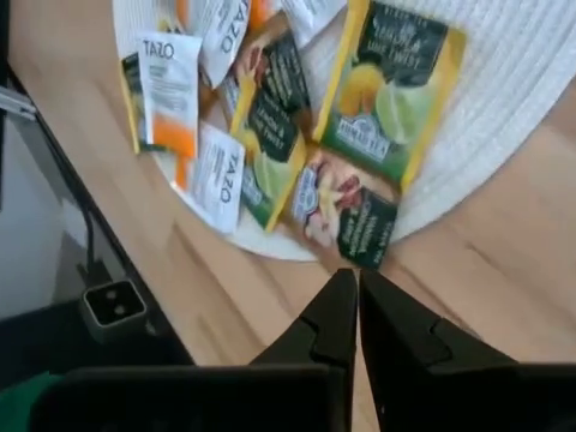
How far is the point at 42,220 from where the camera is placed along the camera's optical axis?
2839 millimetres

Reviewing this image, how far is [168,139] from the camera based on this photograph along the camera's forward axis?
0.303 meters

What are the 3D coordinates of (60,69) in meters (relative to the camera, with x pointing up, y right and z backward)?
(0.163, -0.251, -0.457)

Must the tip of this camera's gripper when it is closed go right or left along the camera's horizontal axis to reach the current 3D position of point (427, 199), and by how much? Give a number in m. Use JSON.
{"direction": "right", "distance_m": 0.044}

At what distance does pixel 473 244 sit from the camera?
0.168 metres

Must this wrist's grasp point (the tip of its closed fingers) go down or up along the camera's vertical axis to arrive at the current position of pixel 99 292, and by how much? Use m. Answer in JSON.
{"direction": "down", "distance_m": 0.051}

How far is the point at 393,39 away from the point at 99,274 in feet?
1.153

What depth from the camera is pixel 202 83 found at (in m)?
0.276

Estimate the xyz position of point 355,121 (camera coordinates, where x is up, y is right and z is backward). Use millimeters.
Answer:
(47, 34, -192)

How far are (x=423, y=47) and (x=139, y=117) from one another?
0.807ft

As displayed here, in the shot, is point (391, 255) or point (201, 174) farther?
point (201, 174)

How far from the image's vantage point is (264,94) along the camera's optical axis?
23.0 cm

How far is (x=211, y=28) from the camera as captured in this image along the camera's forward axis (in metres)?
0.245

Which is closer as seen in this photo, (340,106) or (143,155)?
(340,106)

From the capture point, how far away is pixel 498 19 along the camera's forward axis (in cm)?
14.6

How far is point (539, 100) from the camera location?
0.141m

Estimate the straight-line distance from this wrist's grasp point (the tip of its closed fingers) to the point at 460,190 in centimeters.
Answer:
8.6

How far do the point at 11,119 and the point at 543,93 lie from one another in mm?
691

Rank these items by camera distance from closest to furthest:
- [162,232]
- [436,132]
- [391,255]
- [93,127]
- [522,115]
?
1. [522,115]
2. [436,132]
3. [391,255]
4. [162,232]
5. [93,127]

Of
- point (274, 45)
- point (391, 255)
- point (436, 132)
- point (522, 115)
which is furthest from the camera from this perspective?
point (274, 45)

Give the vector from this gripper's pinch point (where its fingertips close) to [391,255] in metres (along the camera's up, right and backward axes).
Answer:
(-0.001, 0.033, -0.091)

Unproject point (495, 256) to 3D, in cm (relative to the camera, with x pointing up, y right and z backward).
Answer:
(-1.8, 9.0, -16.2)

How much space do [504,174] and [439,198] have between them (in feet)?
0.096

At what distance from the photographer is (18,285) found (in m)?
3.080

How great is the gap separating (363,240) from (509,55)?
106 millimetres

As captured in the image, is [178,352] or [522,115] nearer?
[522,115]
